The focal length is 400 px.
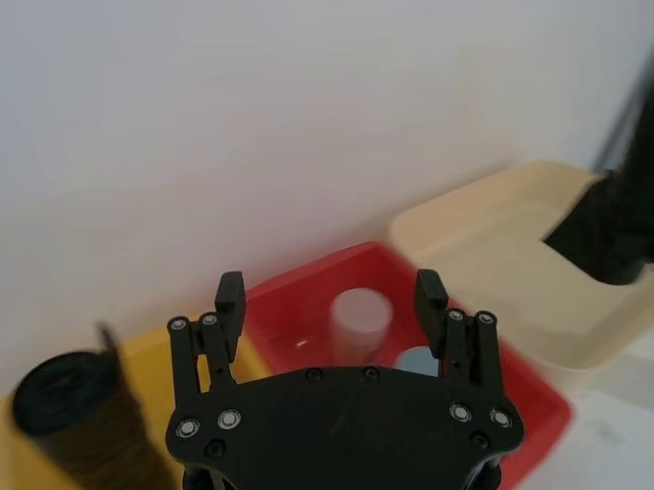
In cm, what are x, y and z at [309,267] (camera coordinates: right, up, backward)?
(-1.9, -2.4, -44.7)

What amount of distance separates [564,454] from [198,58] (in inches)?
18.47

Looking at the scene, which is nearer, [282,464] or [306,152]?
[282,464]

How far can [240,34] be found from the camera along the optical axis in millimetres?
304

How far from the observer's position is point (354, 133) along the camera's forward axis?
1.421 ft

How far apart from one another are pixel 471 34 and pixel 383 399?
0.48 metres

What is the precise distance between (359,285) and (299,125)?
0.20m

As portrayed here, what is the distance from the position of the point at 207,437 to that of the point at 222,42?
0.934 feet

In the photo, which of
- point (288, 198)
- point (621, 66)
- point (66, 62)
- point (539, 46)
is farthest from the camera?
point (621, 66)

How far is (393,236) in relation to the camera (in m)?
0.52

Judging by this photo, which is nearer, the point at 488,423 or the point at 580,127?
the point at 488,423

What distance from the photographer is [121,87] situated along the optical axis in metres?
0.27

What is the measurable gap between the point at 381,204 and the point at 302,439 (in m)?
0.45

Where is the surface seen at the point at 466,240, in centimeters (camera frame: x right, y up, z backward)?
(21.8, 1.0, -62.3)

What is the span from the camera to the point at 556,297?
52.7 centimetres

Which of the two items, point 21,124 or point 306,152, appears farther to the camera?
point 306,152

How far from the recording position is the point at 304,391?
11.4 centimetres

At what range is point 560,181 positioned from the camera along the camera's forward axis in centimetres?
62.2

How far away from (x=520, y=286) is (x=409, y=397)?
1.639 ft

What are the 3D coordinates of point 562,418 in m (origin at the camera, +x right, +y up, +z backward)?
(0.191, -0.138, -0.321)

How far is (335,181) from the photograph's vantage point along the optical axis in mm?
452

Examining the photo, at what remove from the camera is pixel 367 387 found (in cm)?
11.5

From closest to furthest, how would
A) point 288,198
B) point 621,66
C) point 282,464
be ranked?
1. point 282,464
2. point 288,198
3. point 621,66
